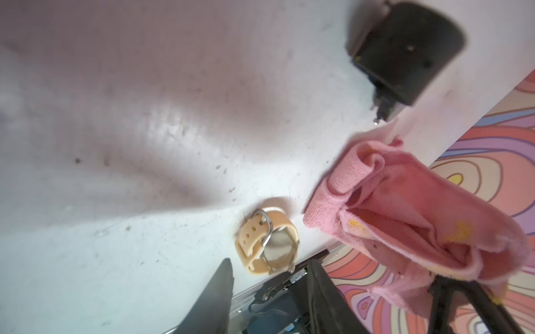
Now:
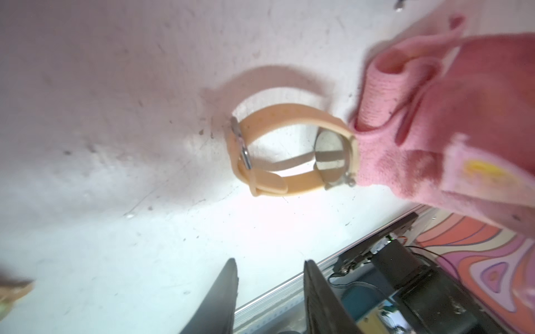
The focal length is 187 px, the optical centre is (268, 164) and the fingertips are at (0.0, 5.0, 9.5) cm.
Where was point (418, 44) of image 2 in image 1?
[378, 146]
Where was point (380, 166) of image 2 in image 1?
[331, 219]
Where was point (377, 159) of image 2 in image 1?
[333, 214]
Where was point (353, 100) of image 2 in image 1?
[328, 165]
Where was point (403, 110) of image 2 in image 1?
[357, 183]
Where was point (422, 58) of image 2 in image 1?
[378, 156]
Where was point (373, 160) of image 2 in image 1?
[331, 215]
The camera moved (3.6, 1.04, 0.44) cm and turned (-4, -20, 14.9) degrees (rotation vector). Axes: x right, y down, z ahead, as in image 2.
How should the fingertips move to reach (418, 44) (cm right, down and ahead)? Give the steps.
Match in image 1: (378, 146)
Lens distortion: small
With the camera's turn undone = (378, 146) rotated by (4, 20, -14.9) degrees = (482, 76)
Shift in x = 482 − 418 = 64 px
Pixels from centre = 482 − 268 = 214 px
Depth = (focal length × move right − pixels from centre × move ahead) ÷ shift = (187 × 3.6 − 214 × 0.44) ÷ 64 = (673.2 − 94.16) ÷ 64 = 579.04 ÷ 64 = 9.0 cm
Right of the camera ≈ 7.3 cm
Down from the camera ≈ -5.5 cm
Offset = (right, down, depth) − fingertips = (7.3, -5.5, 9.0) − (0.0, 5.0, 9.5) = (7.3, -10.5, -0.5) cm
Between the fingers? no
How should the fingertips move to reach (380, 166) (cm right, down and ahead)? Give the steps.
Match in image 1: (331, 219)
Lens distortion: small
With the camera's turn undone = (331, 219) rotated by (4, 20, -14.9) degrees = (429, 184)
Shift in x = 429 − 380 = 49 px
Pixels from centre = 429 − 268 = 161 px
Depth = (focal length × move right − pixels from centre × move ahead) ÷ shift = (187 × 3.6 − 161 × 0.44) ÷ 49 = (673.2 − 70.84) ÷ 49 = 602.36 ÷ 49 = 12.3 cm
Right of the camera = (x − centre x) × depth ÷ focal length = (380 − 268) × 12.3 ÷ 187 = 7.4 cm
Down from the camera = (y − centre y) × depth ÷ focal length = (166 − 164) × 12.3 ÷ 187 = 0.1 cm
Offset = (right, down, depth) − fingertips = (7.4, 0.1, 12.3) − (0.0, 5.0, 9.5) = (7.4, -4.9, 2.8) cm
Between the fingers? no
